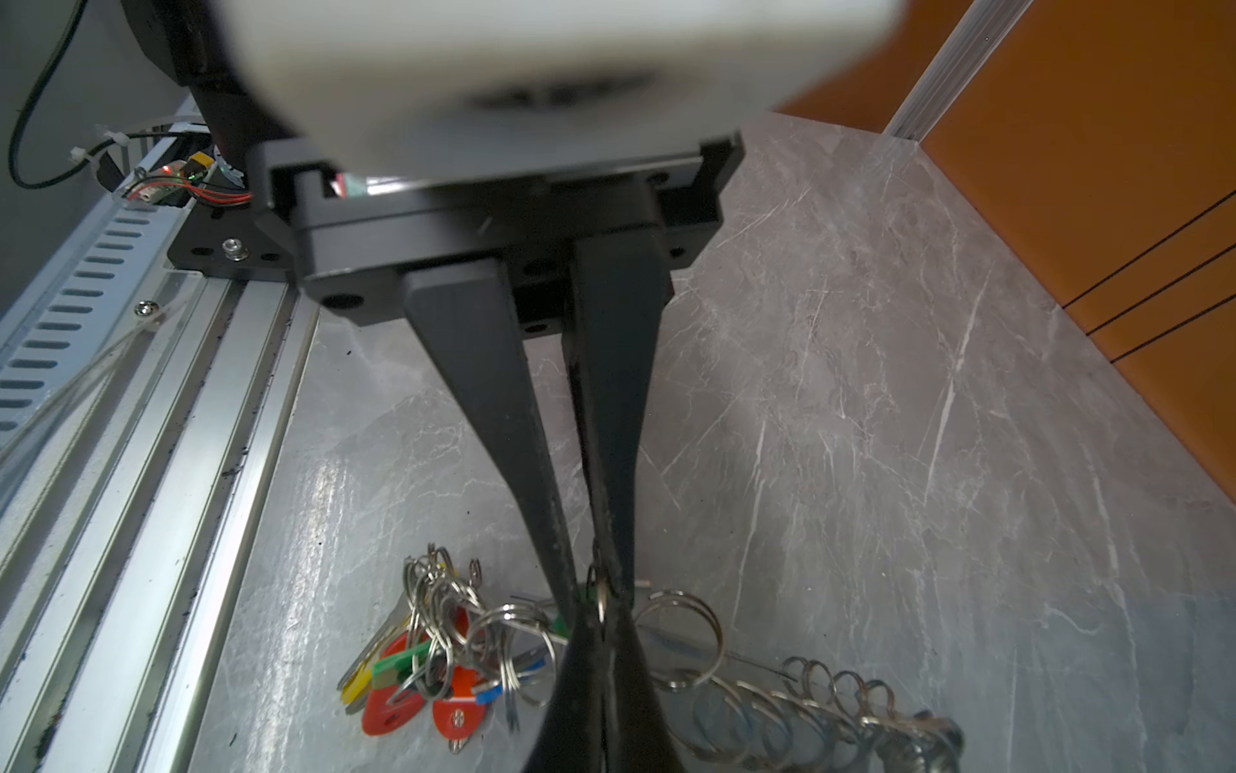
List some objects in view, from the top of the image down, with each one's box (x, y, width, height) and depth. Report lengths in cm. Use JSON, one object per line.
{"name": "red key tag", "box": [362, 635, 64, 101], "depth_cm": 16.2}
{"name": "green key tag", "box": [372, 640, 57, 50], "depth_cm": 16.2}
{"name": "red key tag", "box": [433, 667, 54, 84], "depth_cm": 16.4}

